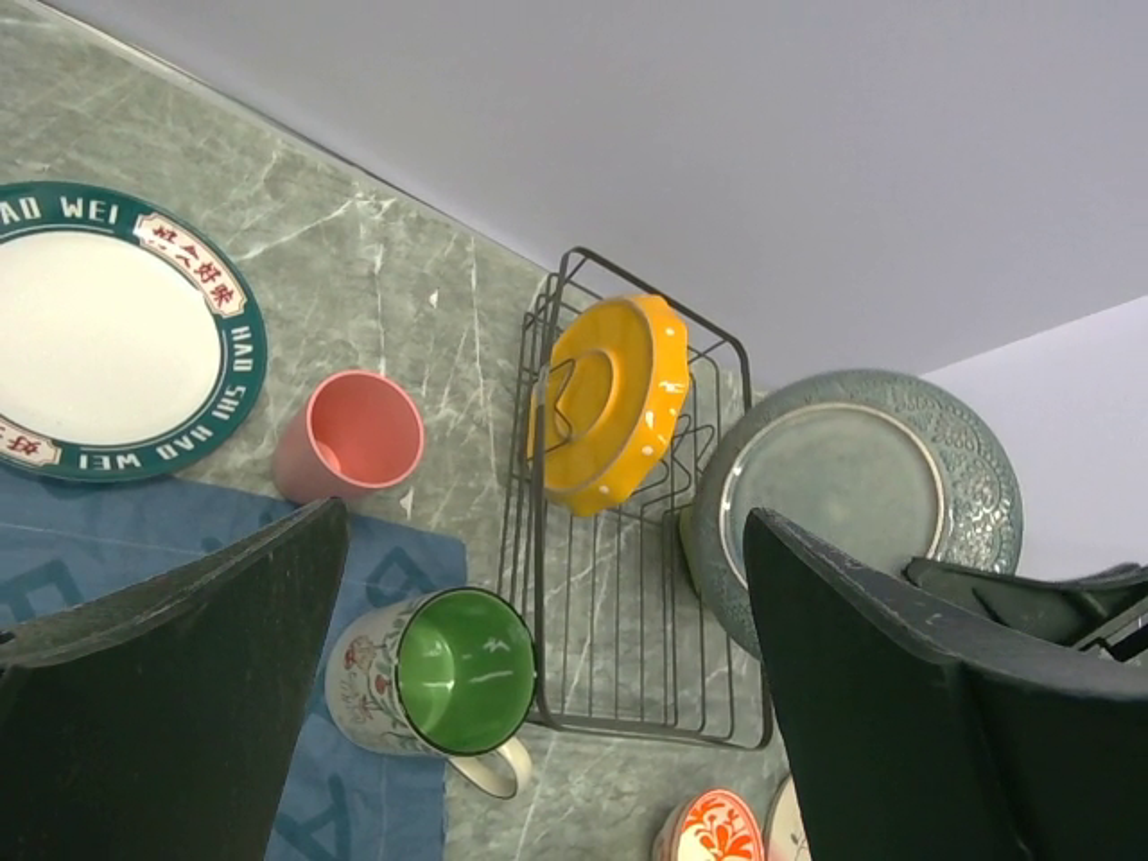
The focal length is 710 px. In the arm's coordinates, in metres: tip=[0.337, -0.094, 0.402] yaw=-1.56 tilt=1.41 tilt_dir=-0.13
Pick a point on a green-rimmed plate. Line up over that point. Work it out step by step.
Green-rimmed plate: at (106, 341)
Spot straight below the gripper: (139, 683)
Gap right in the picture ≈ -0.076 m
Gap up in the picture ≈ 0.203 m
Picture right, in the arm's axes = (cos(yaw), sin(yaw)) = (cos(-1.56), sin(-1.56)) = (0.011, -1.000)
Picture up, in the arm's axes = (-sin(yaw), cos(yaw)) = (1.000, 0.011)
Move = gap right * picture right + gap up * picture up = -0.076 * (0.011, -1.000) + 0.203 * (1.000, 0.011) = (0.202, 0.078) m
Target = tip + move = (0.337, -0.094) + (0.202, 0.078) = (0.539, -0.016) m
Distance to move = sqrt(0.202^2 + 0.078^2) = 0.217 m
Lined up to begin with (within 0.02 m)? 0.217 >= 0.02, so no
